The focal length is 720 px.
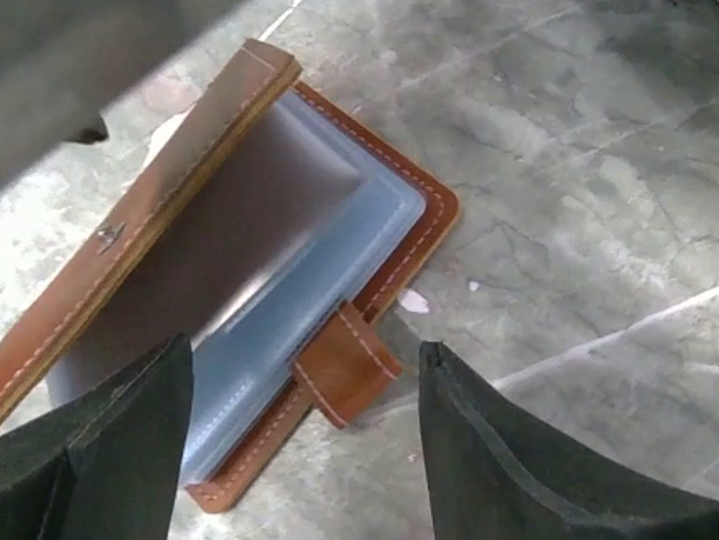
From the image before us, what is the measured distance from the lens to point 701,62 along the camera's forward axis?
16.9 centimetres

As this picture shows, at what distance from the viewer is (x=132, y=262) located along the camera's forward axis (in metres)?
0.13

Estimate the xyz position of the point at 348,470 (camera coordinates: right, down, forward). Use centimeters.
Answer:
(-0.3, 5.0, 18.2)

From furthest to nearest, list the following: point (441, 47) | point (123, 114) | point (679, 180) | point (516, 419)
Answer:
point (123, 114), point (441, 47), point (679, 180), point (516, 419)

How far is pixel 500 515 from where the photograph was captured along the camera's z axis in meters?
0.07

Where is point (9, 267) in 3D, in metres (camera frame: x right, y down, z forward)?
(-0.110, -0.001, 0.220)

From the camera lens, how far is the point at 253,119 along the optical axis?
0.412 feet

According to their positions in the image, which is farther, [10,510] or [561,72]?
[561,72]

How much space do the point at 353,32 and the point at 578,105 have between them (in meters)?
0.06

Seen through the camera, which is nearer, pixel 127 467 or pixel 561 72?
pixel 127 467

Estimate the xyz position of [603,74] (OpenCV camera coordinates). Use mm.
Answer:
(58, -47, 175)

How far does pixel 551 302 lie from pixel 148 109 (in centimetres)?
12.7

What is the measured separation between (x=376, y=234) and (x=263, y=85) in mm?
55

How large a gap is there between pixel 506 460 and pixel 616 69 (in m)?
0.12

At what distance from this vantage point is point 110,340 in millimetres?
171

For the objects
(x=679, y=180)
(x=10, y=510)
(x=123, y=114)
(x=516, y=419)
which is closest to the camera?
(x=10, y=510)

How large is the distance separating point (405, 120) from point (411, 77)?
1.2 centimetres

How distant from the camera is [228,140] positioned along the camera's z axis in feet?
0.41

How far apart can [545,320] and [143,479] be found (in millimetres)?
102

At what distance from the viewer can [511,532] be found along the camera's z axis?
6.9 cm

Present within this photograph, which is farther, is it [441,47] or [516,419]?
[441,47]

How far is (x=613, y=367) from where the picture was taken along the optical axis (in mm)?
167

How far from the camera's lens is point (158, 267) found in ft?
0.56
